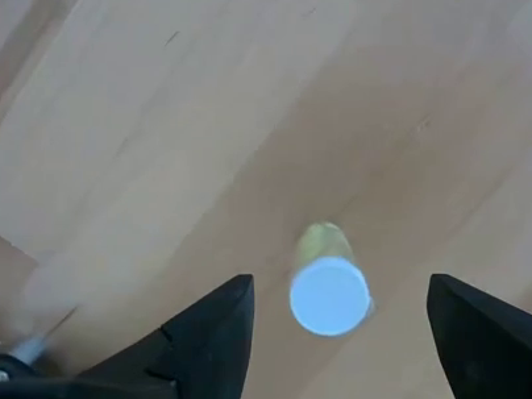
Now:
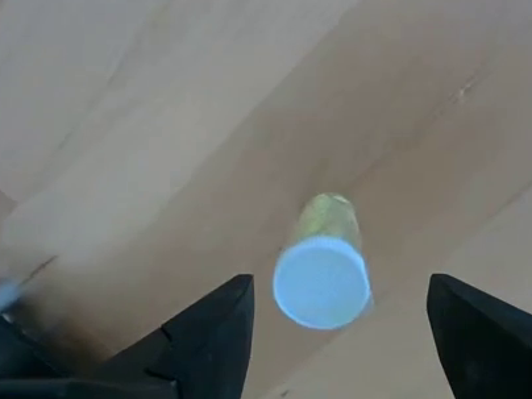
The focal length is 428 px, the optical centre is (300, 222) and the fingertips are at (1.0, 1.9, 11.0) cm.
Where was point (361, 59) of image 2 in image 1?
[334, 110]
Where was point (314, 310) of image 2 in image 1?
[323, 319]
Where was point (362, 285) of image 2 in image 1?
[363, 293]
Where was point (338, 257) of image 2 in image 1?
[341, 272]
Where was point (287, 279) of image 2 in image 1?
[301, 296]
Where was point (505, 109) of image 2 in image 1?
[456, 138]
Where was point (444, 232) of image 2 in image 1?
[422, 240]
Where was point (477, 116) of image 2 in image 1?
[434, 145]
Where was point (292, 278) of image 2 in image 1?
[305, 295]
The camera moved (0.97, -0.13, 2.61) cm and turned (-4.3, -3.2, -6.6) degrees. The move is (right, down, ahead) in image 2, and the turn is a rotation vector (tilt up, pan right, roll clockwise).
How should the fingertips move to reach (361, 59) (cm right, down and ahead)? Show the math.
In image 1: (334, 110)
Lens distortion: small
Corrected for the turn = (334, 110) rotated by (4.3, 3.2, 6.6) degrees = (374, 80)
Parallax in y = 80 − 59 = 21 px
Pixels from centre = 80 − 222 = -142 px
Depth = (focal length × move down − pixels from centre × move ahead) ÷ parallax = (428 × (-0.13) − (-142) × 2.61) ÷ 21 = (-55.64 − (-370.62)) ÷ 21 = 314.98 ÷ 21 = 15.0 cm
Right of the camera = (x − centre x) × depth ÷ focal length = (361 − 300) × 15.0 ÷ 428 = 2.1 cm
Down from the camera = (y − centre y) × depth ÷ focal length = (59 − 222) × 15.0 ÷ 428 = -5.7 cm
Offset = (right, down, depth) − fingertips = (2.1, -5.7, 15.0) − (1.0, 1.9, 11.0) = (1.1, -7.6, 4.0) cm
Is that point where the fingertips would close? no
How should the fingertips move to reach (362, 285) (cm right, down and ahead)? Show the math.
In image 1: (363, 293)
Lens distortion: small
Corrected for the turn = (363, 293) rotated by (4.3, 3.2, 6.6) degrees = (380, 269)
Parallax in x = 380 − 362 = 18 px
Pixels from centre = 380 − 300 = 80 px
Depth = (focal length × move right − pixels from centre × move ahead) ÷ parallax = (428 × 0.97 − 80 × 2.61) ÷ 18 = (415.16 − 208.8) ÷ 18 = 206.36 ÷ 18 = 11.5 cm
Right of the camera = (x − centre x) × depth ÷ focal length = (362 − 300) × 11.5 ÷ 428 = 1.7 cm
Down from the camera = (y − centre y) × depth ÷ focal length = (285 − 222) × 11.5 ÷ 428 = 1.7 cm
Offset = (right, down, depth) − fingertips = (1.7, 1.7, 11.5) − (1.0, 1.9, 11.0) = (0.7, -0.2, 0.5) cm
Is that point where the fingertips would close? yes
